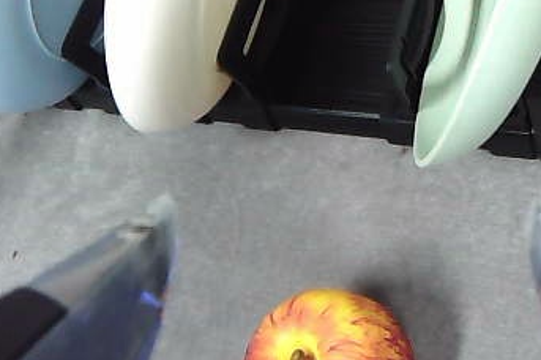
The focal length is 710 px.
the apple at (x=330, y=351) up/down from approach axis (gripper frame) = down by 13.4 cm
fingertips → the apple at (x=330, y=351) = 17.8 cm
